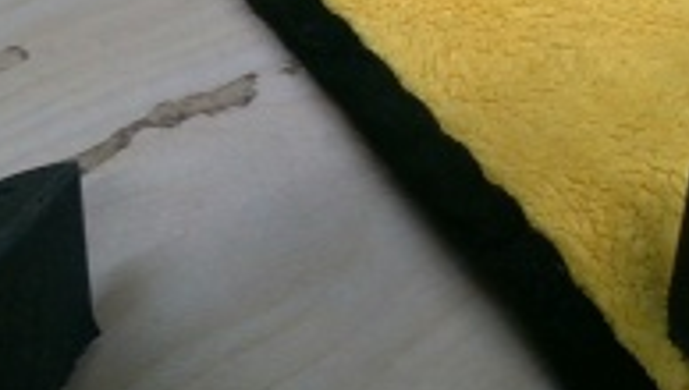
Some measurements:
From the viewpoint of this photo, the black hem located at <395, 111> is 4.7 inches away.
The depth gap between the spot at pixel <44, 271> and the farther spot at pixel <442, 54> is 1.8 inches.
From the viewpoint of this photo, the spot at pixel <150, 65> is 4.8 inches away.
